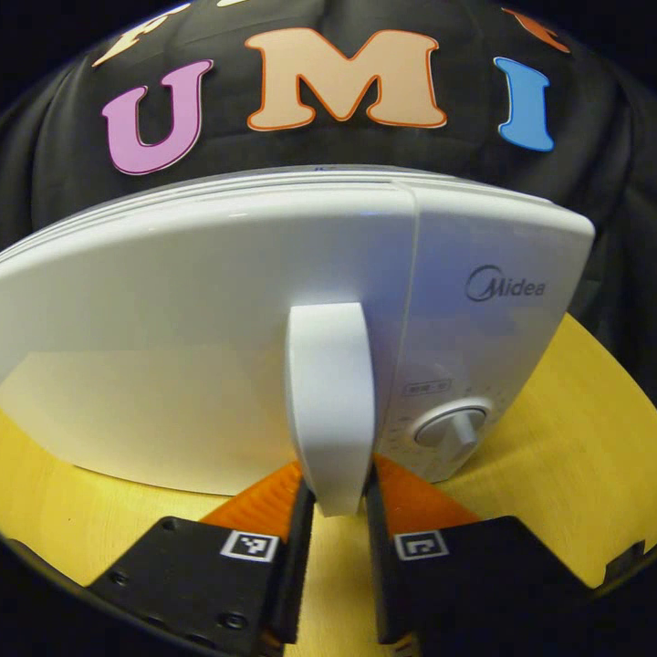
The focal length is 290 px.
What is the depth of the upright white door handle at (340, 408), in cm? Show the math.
Actual size ≈ 2.1 cm
Opposite edges: (288, 412), (375, 406)
Size in pixels = √((375 - 288)² + (412 - 406)²) = 87 px
Distance from the camera = focal length · actual size / size in pixels = 290 · 2.1 / 87 = 7.0 cm
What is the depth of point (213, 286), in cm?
7.1
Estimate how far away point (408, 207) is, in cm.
6.2
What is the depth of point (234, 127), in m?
0.38
